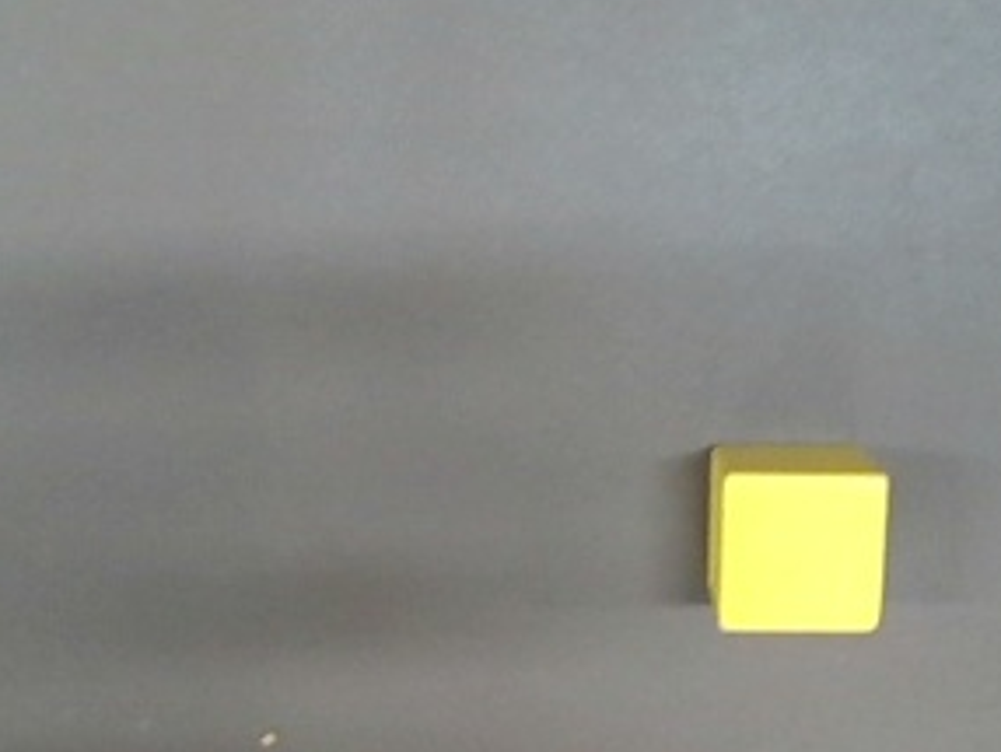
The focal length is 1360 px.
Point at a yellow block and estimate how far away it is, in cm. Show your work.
Pixel: (803, 512)
Endpoints: (708, 538), (887, 538)
Span in the image = 887 - 708 = 179 px
True span ≈ 5.3 cm
Distance from the camera = focal length * true span / span in the image = 1360 * 5.3 / 179 = 40.3 cm
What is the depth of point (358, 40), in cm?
42.5
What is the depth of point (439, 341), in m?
0.447
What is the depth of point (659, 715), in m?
0.476
